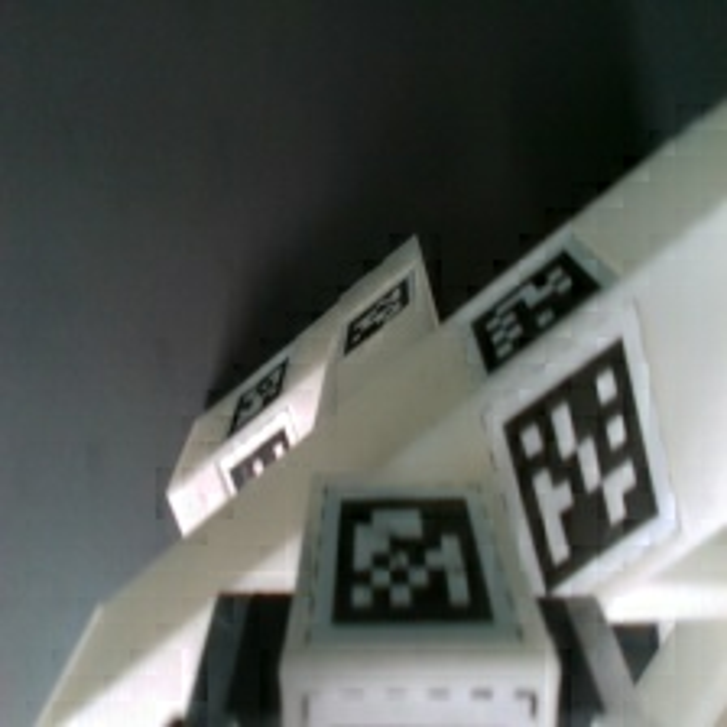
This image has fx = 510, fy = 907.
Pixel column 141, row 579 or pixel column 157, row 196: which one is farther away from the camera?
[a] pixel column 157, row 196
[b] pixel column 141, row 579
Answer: a
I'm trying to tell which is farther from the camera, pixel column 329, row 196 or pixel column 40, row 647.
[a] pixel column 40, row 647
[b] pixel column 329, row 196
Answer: a
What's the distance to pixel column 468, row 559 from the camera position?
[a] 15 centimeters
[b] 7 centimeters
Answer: b
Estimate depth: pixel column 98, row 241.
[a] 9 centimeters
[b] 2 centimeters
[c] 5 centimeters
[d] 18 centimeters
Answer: d
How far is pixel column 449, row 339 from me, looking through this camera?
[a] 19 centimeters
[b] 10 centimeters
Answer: b
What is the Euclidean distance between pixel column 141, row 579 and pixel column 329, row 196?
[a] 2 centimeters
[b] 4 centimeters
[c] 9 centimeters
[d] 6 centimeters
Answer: c
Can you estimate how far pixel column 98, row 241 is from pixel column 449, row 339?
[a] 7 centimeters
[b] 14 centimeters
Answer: b
